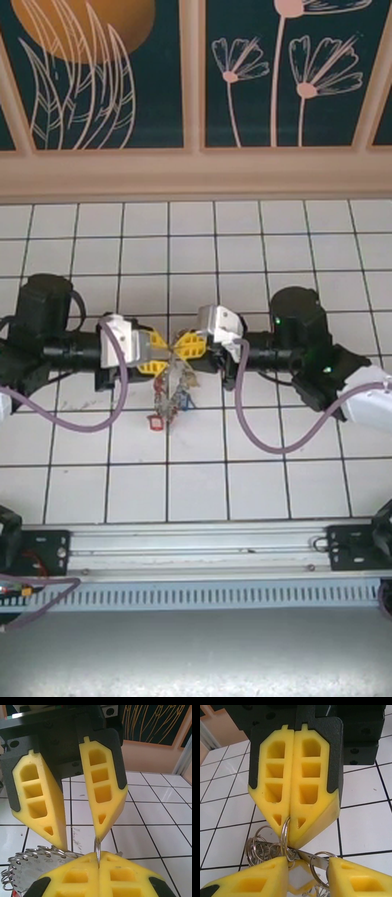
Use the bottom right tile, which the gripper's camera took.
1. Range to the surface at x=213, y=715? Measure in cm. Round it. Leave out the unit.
73
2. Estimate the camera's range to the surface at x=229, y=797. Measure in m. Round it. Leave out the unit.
0.52
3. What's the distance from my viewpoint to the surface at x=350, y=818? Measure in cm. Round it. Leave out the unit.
34
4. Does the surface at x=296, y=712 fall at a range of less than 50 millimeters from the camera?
No.
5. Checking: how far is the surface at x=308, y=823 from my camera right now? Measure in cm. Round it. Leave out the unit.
9
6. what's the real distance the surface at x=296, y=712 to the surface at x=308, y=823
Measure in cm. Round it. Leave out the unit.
6
